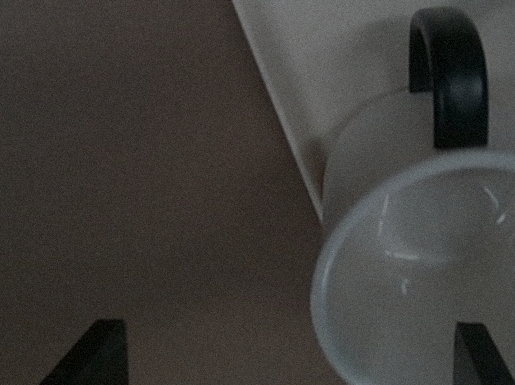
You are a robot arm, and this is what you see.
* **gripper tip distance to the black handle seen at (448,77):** 9.0 cm
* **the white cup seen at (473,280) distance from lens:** 26.0 cm
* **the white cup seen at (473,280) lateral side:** right
